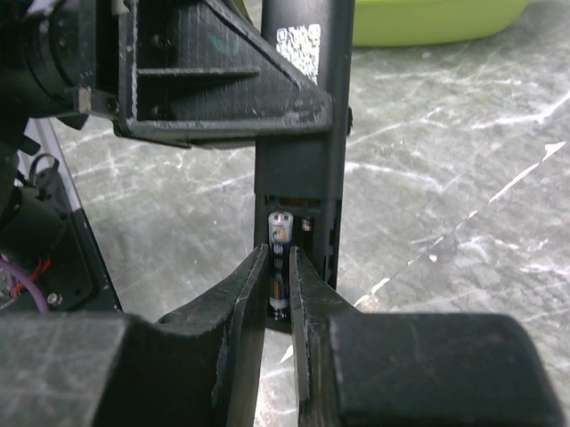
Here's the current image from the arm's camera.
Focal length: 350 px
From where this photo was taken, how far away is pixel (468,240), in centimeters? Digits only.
30.0
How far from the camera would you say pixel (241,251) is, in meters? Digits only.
0.336
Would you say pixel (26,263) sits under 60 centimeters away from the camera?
Yep
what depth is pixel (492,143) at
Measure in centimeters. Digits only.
34.1
